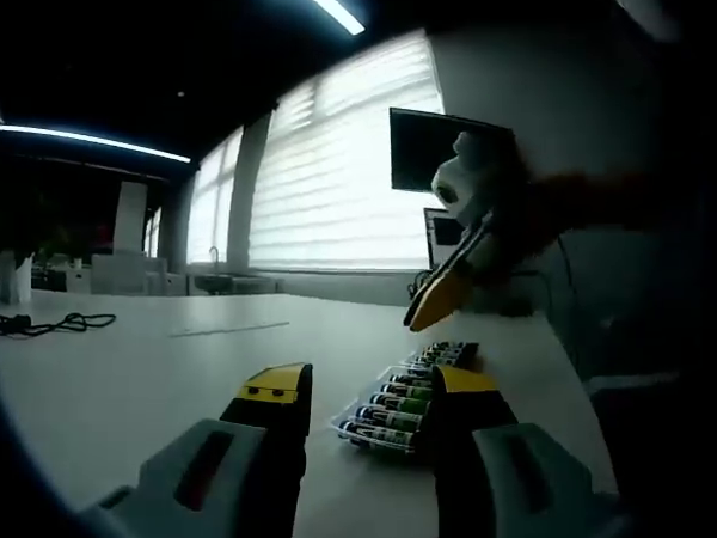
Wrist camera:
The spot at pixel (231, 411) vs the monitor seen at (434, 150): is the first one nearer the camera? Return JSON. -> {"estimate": true}
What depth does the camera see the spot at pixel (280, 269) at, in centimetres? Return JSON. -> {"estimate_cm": 206.7}
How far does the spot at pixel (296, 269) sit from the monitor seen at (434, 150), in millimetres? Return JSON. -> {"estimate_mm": 1375}
